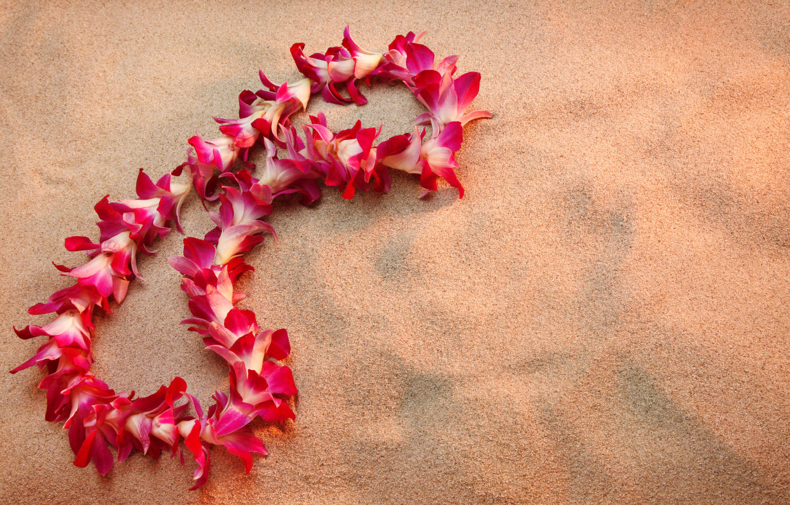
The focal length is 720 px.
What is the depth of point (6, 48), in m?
0.78
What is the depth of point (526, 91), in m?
0.70
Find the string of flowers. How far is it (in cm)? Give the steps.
Position in the image: (228, 248)
Edges: (70, 442), (422, 35)
Apparent span = sqrt((422 - 70)**2 + (442 - 35)**2) = 538 px
Physical span ~ 46.1 cm
Depth = focal length * physical span / apparent span = 720 * 46.1 / 538 = 61.7 cm
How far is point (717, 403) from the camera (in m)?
0.53
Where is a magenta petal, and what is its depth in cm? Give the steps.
Position in the image: (243, 446)
Edges: (224, 436), (265, 453)
Apparent span = sqrt((265 - 224)**2 + (453 - 436)**2) = 44 px
Physical span ~ 3.4 cm
Depth = focal length * physical span / apparent span = 720 * 3.4 / 44 = 55.6 cm
